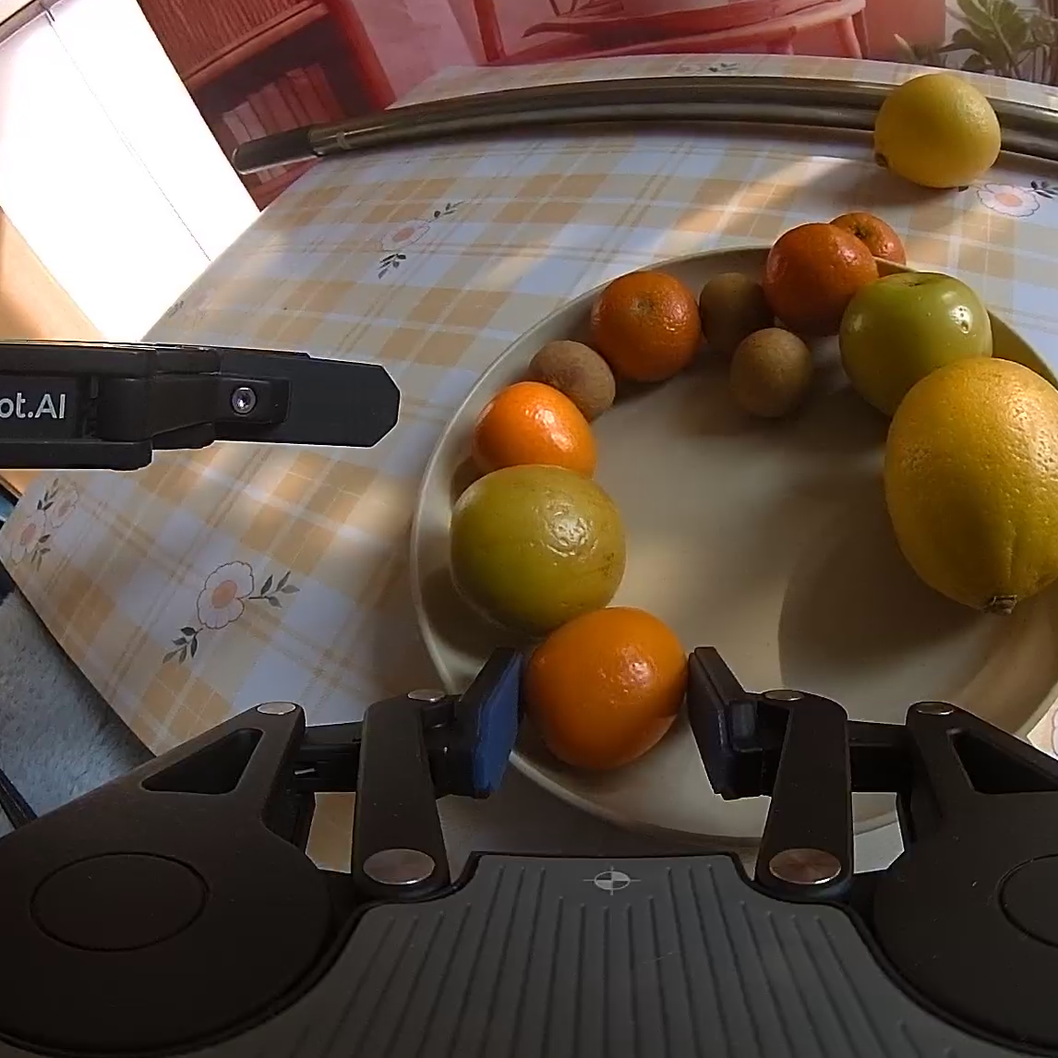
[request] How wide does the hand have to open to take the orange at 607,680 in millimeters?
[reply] 32 millimetres, roughly.
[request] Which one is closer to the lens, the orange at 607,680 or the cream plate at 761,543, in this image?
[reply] The orange, it seems.
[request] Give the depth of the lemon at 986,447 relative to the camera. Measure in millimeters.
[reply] Around 134 millimetres.
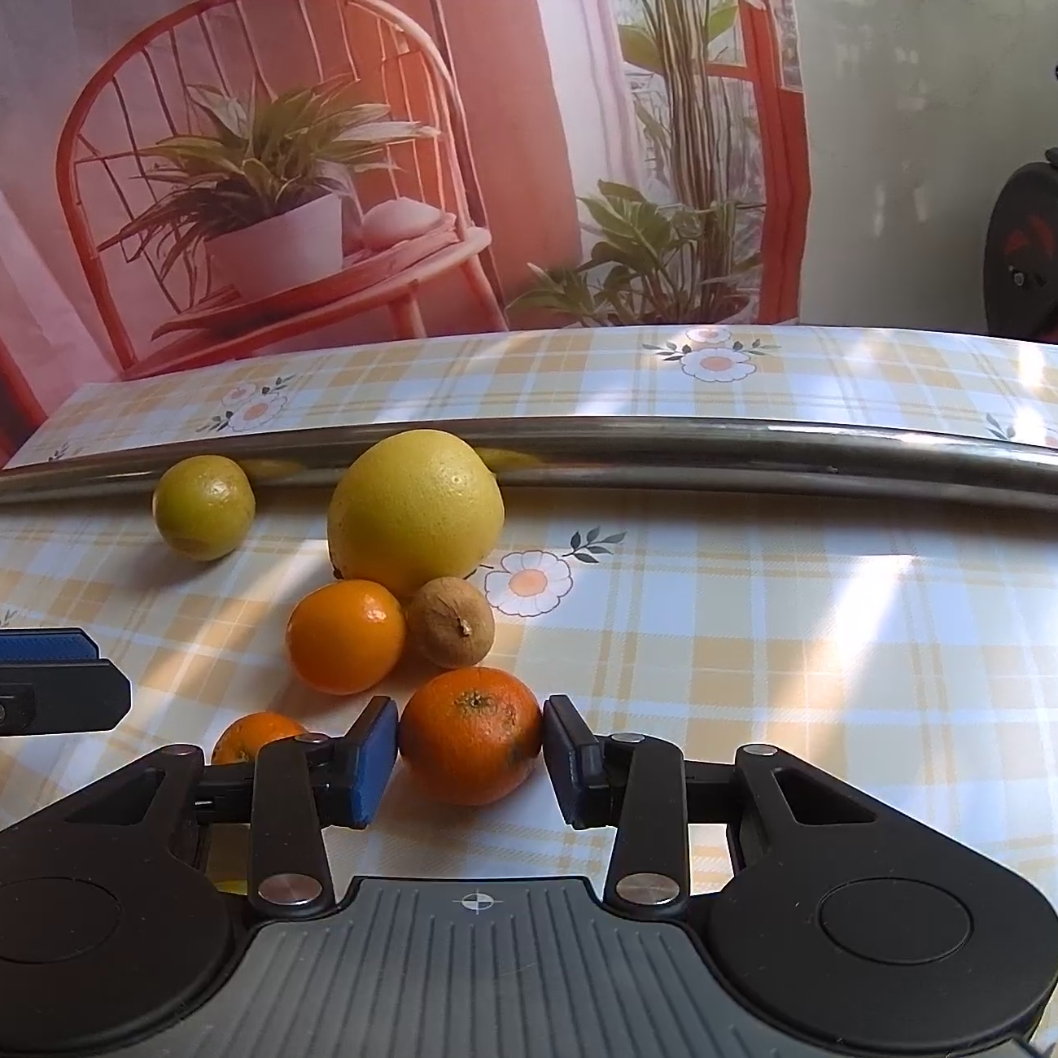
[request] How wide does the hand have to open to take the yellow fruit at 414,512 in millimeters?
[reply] 60 millimetres, roughly.
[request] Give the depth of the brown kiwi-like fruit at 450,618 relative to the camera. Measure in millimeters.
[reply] Around 181 millimetres.
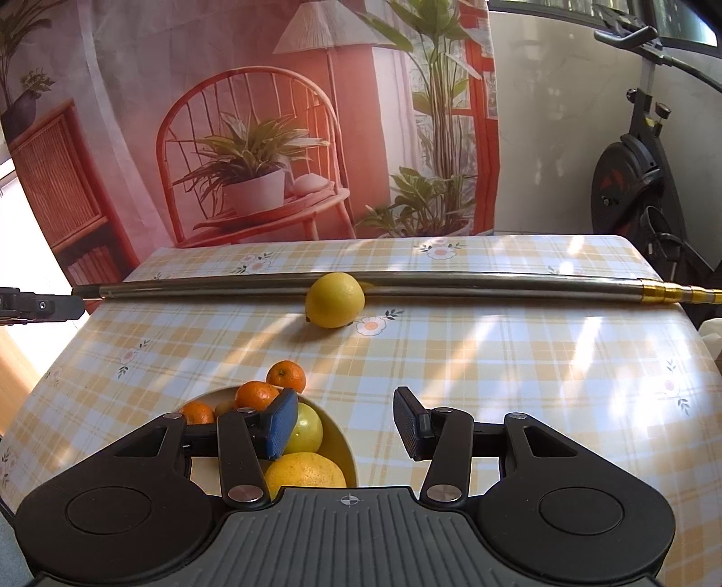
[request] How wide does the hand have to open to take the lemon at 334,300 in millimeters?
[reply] 60 millimetres, roughly.
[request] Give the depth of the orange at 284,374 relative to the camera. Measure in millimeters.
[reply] Around 284 millimetres.
